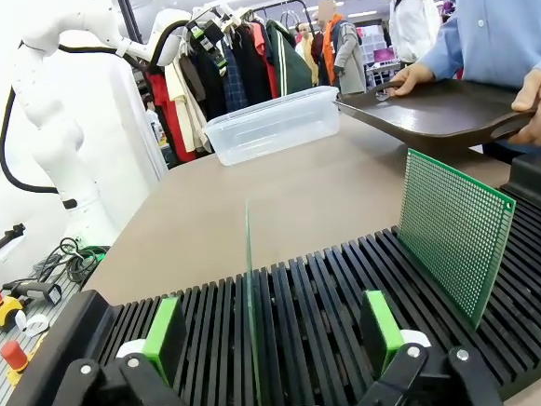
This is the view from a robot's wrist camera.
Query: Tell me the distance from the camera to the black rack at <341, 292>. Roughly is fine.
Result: approx. 23cm
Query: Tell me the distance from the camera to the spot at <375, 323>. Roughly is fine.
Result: approx. 11cm
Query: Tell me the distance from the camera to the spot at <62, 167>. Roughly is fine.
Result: approx. 76cm
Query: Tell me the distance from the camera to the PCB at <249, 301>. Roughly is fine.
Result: approx. 24cm
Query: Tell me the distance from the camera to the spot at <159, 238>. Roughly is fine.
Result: approx. 48cm
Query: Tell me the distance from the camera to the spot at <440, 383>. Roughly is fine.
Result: approx. 8cm
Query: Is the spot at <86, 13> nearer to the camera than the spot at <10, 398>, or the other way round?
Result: the spot at <10, 398>
